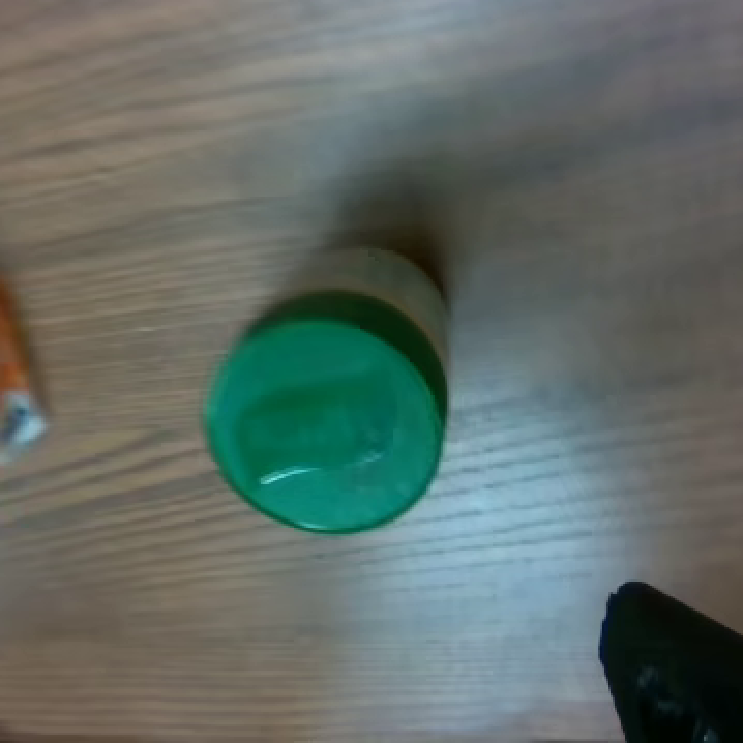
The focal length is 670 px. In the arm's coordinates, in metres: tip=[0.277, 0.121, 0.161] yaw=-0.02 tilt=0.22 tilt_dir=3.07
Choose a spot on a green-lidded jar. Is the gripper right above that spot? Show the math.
Green-lidded jar: at (323, 419)
Spot straight below the gripper: (359, 385)
Gap right in the picture ≈ -0.008 m
Gap up in the picture ≈ -0.009 m
Picture right, in the arm's axes = (cos(yaw), sin(yaw)) = (cos(-0.02), sin(-0.02)) = (1.000, -0.020)
Picture up, in the arm's axes = (-sin(yaw), cos(yaw)) = (0.020, 1.000)
Move = gap right * picture right + gap up * picture up = -0.008 * (1.000, -0.020) + (-0.009) * (0.020, 1.000) = (-0.008, -0.009) m
Target = tip + move = (0.277, 0.121) + (-0.008, -0.009) = (0.269, 0.112) m
Distance to move = sqrt((-0.008)^2 + (-0.009)^2) = 0.012 m
Lined up (within 0.02 m)? 0.012 < 0.02, so yes
